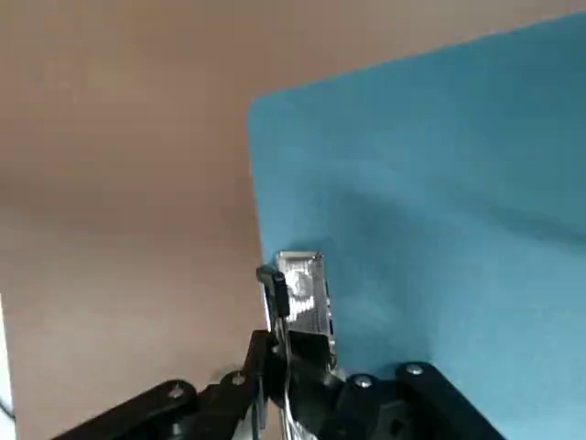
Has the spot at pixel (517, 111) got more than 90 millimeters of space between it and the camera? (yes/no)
Yes.
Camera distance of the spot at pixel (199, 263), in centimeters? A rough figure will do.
31 centimeters.
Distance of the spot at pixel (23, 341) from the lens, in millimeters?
354 millimeters from the camera.
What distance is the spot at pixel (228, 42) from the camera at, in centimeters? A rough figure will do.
Estimated at 27 centimeters.
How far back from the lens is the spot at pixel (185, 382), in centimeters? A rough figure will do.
Close to 11 centimeters.
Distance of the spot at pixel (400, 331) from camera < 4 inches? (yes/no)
No.
